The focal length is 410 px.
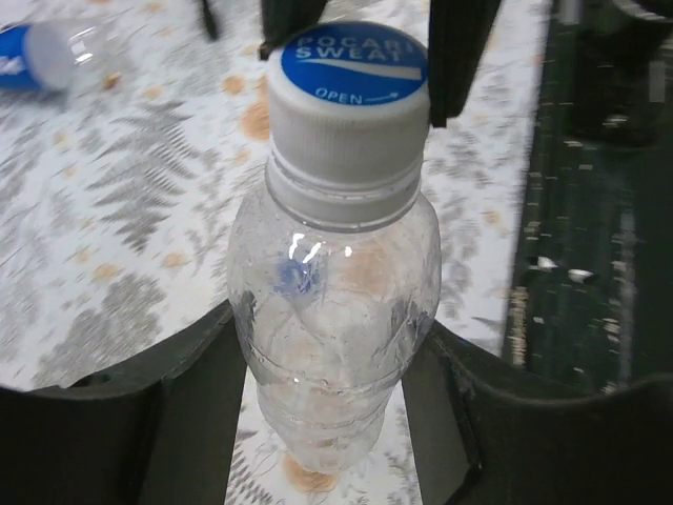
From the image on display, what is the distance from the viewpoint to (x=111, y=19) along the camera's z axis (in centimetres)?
43.8

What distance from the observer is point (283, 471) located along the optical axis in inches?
11.28

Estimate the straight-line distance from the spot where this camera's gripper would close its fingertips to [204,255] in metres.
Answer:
0.219

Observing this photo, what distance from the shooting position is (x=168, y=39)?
0.424 m

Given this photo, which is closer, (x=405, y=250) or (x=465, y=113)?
(x=405, y=250)

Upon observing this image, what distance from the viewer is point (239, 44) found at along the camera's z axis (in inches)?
16.40

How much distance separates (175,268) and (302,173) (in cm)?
29.1

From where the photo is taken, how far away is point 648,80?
0.373 meters

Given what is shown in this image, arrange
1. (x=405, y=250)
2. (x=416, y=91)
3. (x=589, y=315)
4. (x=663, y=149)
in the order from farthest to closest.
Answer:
(x=663, y=149) > (x=589, y=315) > (x=405, y=250) > (x=416, y=91)

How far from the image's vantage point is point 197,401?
3.51 inches

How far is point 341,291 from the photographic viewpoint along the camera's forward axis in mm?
94

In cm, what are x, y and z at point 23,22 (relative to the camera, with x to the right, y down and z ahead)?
(-33.0, -25.3, 44.2)

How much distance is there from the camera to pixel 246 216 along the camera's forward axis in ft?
0.336

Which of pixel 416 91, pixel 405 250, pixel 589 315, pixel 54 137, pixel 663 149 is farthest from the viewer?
pixel 54 137

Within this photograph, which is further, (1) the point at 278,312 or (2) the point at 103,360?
(2) the point at 103,360

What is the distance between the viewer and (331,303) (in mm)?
95

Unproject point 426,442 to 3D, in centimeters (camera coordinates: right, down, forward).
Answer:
(2.4, 4.6, 10.1)

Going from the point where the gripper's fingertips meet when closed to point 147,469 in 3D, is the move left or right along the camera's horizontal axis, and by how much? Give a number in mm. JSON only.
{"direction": "left", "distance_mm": 28}

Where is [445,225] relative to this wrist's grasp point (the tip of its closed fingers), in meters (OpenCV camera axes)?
(0.098, -0.043, 0.191)

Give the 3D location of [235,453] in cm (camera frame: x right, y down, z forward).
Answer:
(-6.6, 14.0, 29.2)

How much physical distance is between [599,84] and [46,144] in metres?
0.520

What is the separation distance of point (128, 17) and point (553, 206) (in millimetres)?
467

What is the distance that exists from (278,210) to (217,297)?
0.256 metres

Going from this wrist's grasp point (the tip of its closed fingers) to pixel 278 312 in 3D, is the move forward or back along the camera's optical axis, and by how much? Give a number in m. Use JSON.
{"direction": "back", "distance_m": 0.049}

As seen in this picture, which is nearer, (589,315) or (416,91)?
(416,91)

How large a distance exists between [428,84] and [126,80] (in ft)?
1.413

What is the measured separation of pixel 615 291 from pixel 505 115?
0.583 feet
